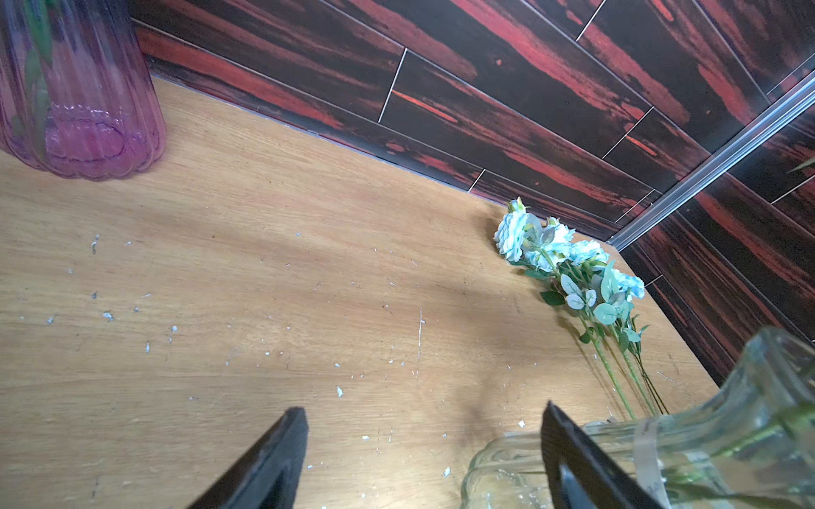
For a straight-on approach to the purple vase @ (80, 113), what lateral and vertical repositioning does the gripper need first (mm)? Number only. Use signs: + is left and down. -> +254, -82
How far should the end effector advance along its axis to be level with the purple vase @ (80, 113) (mm)? Number only. -> 176
